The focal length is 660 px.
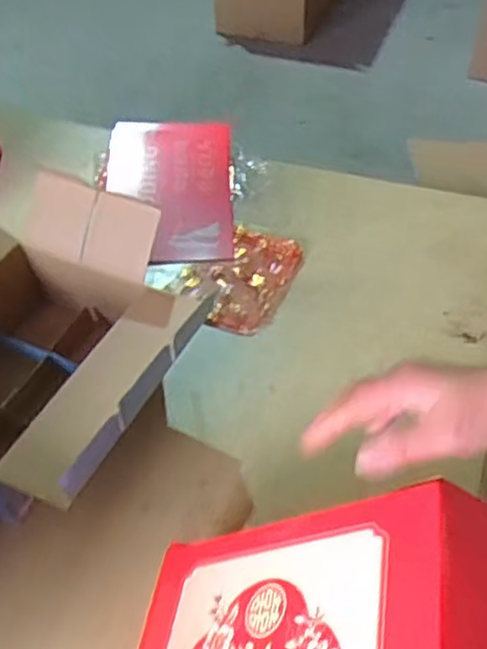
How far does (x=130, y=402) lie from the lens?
2.234ft

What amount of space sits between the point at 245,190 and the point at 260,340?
318 mm

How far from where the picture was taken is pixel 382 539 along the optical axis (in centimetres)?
42.6

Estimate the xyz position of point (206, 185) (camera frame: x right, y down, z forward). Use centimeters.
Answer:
(-6.1, -23.3, 113.4)

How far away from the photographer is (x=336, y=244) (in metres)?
1.010

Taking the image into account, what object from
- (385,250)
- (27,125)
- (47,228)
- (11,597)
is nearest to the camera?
(11,597)

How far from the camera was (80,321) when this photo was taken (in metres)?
0.920

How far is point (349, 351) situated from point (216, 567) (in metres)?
0.429

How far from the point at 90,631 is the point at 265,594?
10.62 inches

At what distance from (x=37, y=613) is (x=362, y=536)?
385 mm

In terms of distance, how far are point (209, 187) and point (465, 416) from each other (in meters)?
0.797

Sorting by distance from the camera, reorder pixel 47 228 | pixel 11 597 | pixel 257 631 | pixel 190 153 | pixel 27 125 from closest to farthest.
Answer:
1. pixel 257 631
2. pixel 11 597
3. pixel 47 228
4. pixel 190 153
5. pixel 27 125

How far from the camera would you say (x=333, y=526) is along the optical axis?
1.525 feet

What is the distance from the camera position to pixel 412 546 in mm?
416

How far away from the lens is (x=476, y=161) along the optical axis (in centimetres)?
143.3

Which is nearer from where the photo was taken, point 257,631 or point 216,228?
point 257,631

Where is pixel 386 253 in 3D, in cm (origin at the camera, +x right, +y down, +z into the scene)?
(21.5, -10.6, 99.7)

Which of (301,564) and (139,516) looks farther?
(139,516)

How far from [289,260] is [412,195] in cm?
25.4

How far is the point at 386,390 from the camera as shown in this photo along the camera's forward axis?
435mm

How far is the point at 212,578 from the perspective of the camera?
20.39 inches

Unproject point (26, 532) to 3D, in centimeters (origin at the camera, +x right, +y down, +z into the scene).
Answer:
(-22.9, 22.0, 69.6)

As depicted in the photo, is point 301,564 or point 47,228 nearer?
point 301,564
